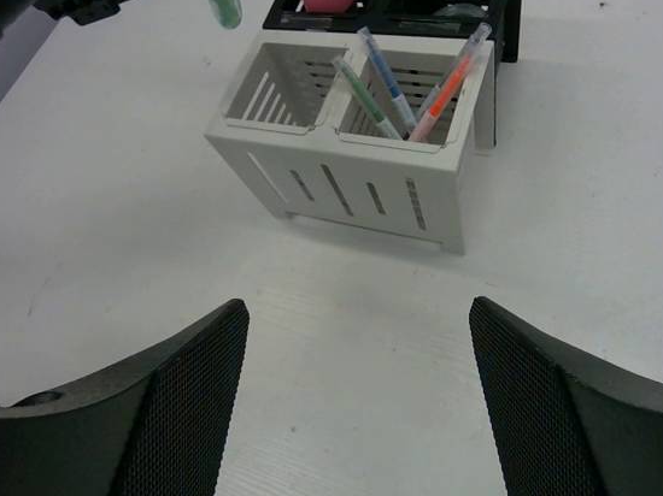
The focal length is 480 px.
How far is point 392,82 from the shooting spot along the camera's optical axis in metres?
0.338

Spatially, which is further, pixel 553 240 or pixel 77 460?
pixel 553 240

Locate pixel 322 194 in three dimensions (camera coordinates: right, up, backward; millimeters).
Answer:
(-7, 42, -375)

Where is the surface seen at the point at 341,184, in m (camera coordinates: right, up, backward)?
(0.008, 0.046, -0.348)

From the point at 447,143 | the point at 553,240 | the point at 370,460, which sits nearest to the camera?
the point at 447,143

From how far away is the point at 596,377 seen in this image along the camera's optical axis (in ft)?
0.272

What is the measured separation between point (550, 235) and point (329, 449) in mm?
243

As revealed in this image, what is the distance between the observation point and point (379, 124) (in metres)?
0.329

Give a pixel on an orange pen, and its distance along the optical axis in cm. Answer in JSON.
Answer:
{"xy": [446, 92], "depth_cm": 31.2}

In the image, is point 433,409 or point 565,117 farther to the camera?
point 565,117

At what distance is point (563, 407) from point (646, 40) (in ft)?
1.558

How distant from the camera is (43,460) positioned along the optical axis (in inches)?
2.22

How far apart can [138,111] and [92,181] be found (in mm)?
101

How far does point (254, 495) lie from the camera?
36.5 cm

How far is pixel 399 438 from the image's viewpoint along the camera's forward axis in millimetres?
349

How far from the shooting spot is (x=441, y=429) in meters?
0.343

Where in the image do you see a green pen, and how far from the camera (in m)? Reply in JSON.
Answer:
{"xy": [365, 98], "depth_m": 0.323}

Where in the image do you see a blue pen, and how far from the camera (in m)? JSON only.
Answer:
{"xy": [386, 76], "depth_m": 0.335}

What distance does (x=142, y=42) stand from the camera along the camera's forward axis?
642mm

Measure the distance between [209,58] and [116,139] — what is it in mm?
148
